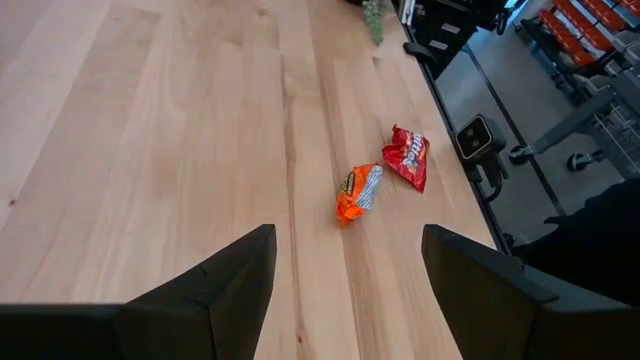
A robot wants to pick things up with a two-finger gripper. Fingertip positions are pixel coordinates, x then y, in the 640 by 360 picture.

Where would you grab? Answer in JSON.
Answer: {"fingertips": [[377, 138], [435, 171]]}

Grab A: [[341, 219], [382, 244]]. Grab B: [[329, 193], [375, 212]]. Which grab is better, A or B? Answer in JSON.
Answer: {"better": "B", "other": "finger_hits_object"}

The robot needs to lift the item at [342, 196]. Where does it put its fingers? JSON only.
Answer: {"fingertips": [[328, 185], [378, 211]]}

